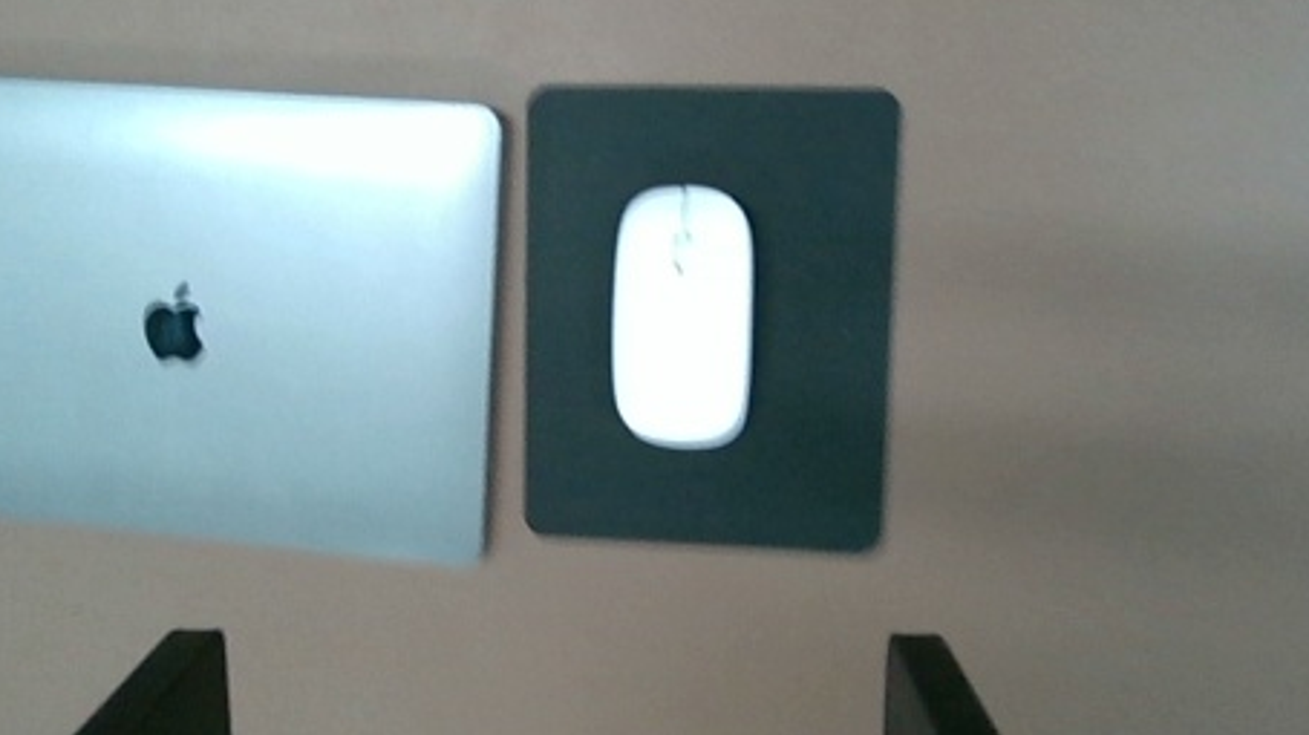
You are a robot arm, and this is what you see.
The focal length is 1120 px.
Operator: To get the silver laptop out of the picture by the longest sideways route, do I slide it right or left?
Robot: Right
Operator: Swinging the camera to the right, is the silver laptop lost from view earlier or later than the middle of the current shot?
Robot: Earlier
Operator: Is it false that the silver laptop is smaller than the white mouse in real life?
Robot: Yes
Operator: Is this statement false or true: the white mouse is smaller than the silver laptop in real life?
Robot: True
